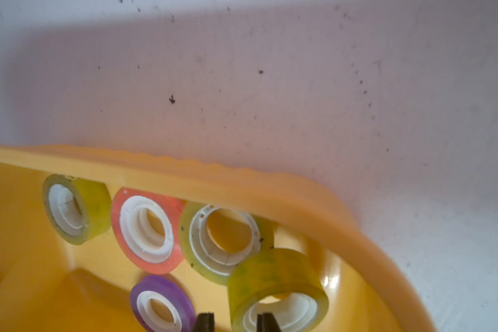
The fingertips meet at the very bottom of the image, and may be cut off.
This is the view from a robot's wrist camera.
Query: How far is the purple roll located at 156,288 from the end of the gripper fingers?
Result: approximately 9.8 centimeters
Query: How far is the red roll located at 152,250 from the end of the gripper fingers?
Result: approximately 8.1 centimeters
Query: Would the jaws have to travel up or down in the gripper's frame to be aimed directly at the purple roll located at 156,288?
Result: down
